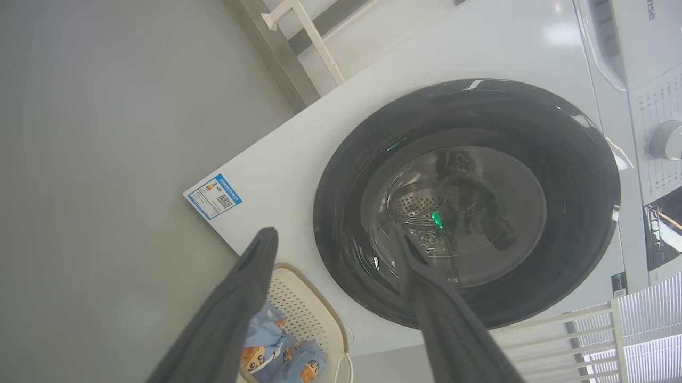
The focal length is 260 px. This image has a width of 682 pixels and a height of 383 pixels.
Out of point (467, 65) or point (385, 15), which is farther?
point (385, 15)

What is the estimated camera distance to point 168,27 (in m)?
0.715

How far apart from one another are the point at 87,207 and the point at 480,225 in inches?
26.62

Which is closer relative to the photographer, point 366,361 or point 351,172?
point 351,172

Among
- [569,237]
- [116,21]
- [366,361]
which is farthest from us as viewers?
[366,361]

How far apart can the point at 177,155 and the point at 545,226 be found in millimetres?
742

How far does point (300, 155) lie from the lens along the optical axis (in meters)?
0.439

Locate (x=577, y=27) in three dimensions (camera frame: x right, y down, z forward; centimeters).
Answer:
(29.4, -22.2, 30.5)

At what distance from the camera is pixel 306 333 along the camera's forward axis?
2.116 feet

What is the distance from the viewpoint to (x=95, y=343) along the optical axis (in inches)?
13.49

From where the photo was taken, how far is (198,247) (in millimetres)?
538

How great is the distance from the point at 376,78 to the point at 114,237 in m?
0.480

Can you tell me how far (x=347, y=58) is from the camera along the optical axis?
3.738ft

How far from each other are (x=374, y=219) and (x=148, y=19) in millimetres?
792

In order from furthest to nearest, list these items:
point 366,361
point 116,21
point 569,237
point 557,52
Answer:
point 366,361 > point 116,21 > point 569,237 > point 557,52

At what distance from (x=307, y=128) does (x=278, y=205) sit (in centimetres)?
15.9

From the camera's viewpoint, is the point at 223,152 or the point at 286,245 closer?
the point at 286,245

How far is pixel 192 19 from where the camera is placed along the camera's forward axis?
32.48 inches

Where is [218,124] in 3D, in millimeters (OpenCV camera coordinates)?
(-347, -230, 739)

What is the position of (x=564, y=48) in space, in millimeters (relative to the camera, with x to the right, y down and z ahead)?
(285, -201, 317)

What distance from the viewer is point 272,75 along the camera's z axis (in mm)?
1105

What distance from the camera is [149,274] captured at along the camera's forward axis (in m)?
0.438

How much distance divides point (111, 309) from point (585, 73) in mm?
738
